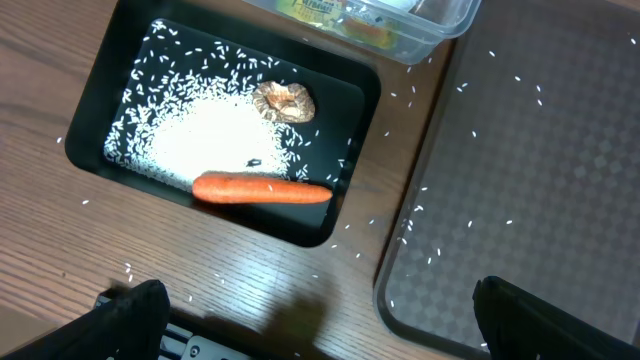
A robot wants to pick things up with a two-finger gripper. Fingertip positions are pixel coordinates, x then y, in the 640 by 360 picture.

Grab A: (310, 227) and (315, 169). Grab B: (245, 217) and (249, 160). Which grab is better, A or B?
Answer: B

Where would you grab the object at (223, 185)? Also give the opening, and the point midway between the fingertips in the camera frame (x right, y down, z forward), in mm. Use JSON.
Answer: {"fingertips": [[262, 212], [267, 166]], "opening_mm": 48, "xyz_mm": [-60, 9, 340]}

